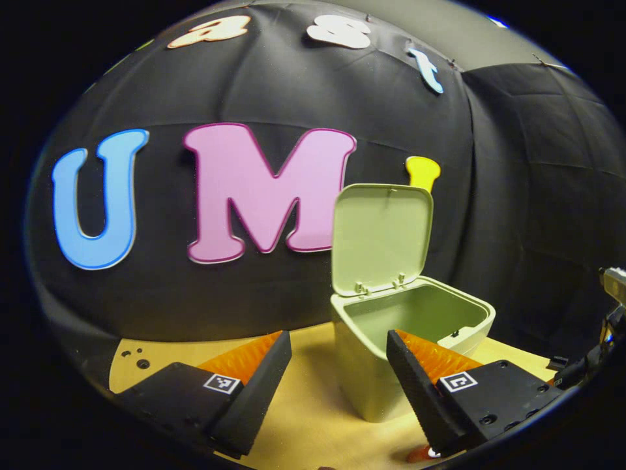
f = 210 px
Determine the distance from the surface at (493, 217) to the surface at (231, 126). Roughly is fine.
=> About 36 in
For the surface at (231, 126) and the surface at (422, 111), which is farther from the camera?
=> The surface at (422, 111)
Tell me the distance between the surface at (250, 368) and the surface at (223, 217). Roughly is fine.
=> About 13 in
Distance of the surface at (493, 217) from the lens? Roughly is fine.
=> About 23 in
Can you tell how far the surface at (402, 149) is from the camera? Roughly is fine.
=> About 20 in
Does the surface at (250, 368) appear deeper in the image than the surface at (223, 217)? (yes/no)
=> No
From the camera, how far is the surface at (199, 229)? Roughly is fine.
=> About 14 in
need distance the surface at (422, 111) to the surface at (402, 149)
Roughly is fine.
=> About 8 in
